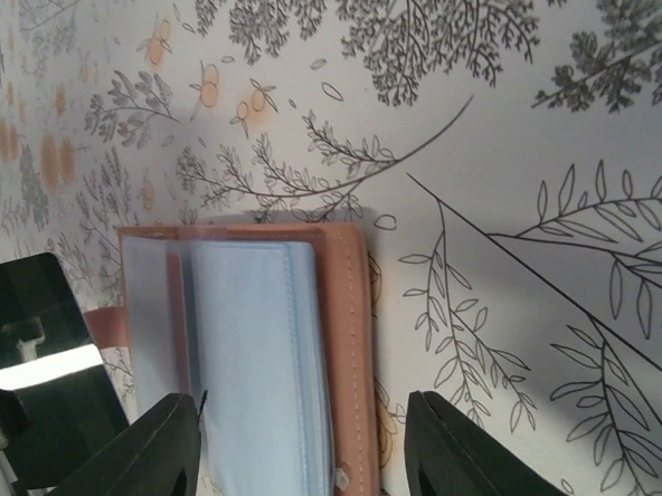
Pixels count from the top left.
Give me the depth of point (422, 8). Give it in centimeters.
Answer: 10.8cm
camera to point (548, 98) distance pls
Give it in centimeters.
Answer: 9.2cm
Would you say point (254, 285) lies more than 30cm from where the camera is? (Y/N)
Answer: N
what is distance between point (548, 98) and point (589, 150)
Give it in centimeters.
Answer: 1.2cm
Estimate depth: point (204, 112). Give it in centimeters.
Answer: 17.5cm
